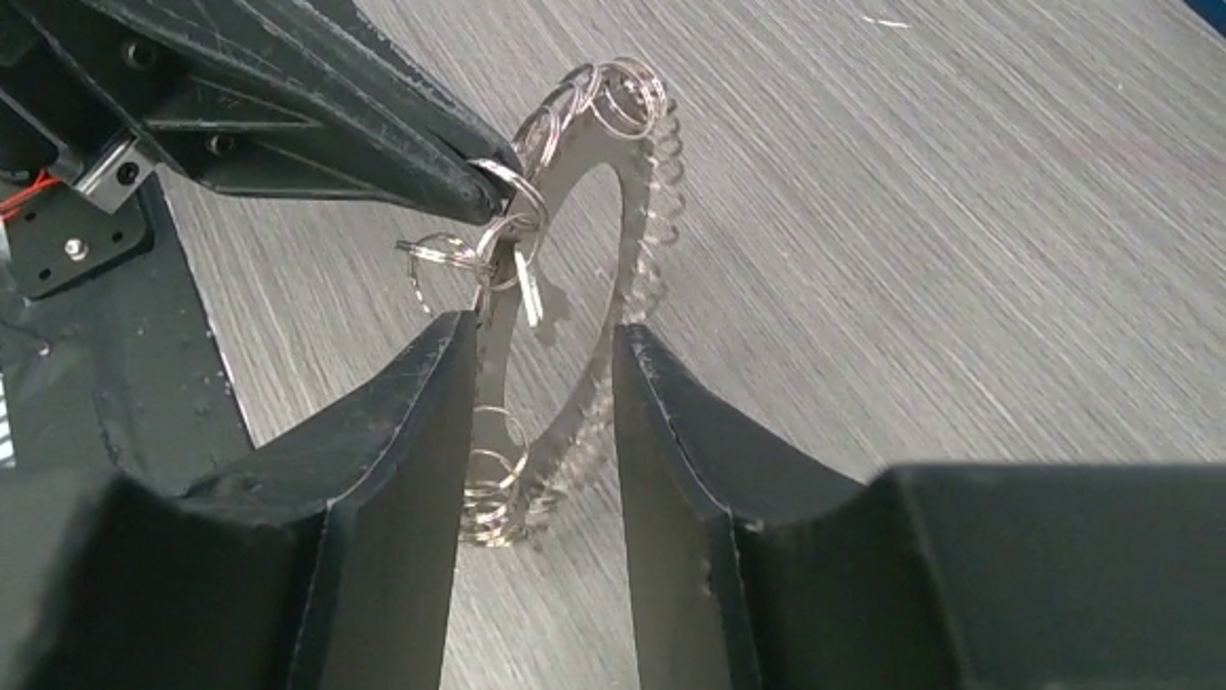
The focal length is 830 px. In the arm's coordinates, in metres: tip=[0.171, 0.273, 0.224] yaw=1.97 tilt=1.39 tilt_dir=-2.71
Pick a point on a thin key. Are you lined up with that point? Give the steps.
Thin key: pixel (520, 258)
Spot straight below the gripper: (616, 543)
Error right in the image ≈ -0.008 m
Error up in the image ≈ 0.027 m
Image right, in the arm's axes = (cos(yaw), sin(yaw)) = (cos(1.97), sin(1.97)) = (-0.389, 0.921)
Image up, in the arm's axes = (-sin(yaw), cos(yaw)) = (-0.921, -0.389)
Move = error right · image right + error up · image up = -0.008 · (-0.389, 0.921) + 0.027 · (-0.921, -0.389) = (-0.022, -0.018) m
Target = tip + move = (0.171, 0.273) + (-0.022, -0.018) = (0.149, 0.255) m
Distance to move = √((-0.022)² + (-0.018)²) = 0.028 m
Lined up (within 0.02 m)? 0.028 ≥ 0.02, so no
